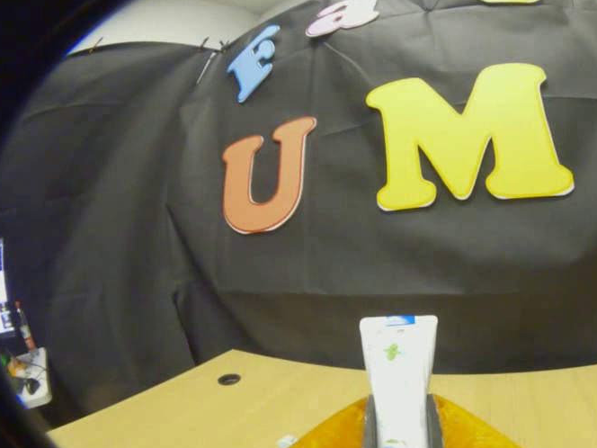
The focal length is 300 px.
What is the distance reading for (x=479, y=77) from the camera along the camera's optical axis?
405 millimetres

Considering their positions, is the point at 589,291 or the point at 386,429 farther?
the point at 589,291

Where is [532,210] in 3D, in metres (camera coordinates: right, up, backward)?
(0.353, 0.038, -0.337)

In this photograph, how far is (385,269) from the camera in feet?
1.615

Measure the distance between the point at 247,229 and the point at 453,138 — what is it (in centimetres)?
53.0

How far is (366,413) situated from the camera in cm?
9.3

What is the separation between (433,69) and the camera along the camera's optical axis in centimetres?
47.1

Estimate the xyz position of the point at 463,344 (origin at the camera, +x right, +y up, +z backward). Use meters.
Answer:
(0.274, -0.238, -0.395)

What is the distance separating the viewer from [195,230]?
34.48 inches

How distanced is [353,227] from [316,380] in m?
0.346

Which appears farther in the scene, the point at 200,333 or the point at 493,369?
the point at 200,333

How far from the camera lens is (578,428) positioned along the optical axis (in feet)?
0.393

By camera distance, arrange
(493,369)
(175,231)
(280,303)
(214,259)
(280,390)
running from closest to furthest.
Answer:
(493,369)
(280,390)
(280,303)
(214,259)
(175,231)

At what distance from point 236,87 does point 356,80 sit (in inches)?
19.42

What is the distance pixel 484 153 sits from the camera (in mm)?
399

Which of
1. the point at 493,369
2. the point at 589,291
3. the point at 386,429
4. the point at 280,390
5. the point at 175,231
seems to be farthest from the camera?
the point at 175,231

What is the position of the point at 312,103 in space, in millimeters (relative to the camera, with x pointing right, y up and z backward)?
(7, 339, -664)

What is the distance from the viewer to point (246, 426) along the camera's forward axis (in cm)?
35.0

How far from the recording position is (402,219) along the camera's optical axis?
48.6cm

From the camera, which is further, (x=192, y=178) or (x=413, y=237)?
(x=192, y=178)

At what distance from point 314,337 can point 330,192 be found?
0.351 metres

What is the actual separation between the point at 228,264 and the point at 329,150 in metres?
0.426

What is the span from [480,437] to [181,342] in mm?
1064
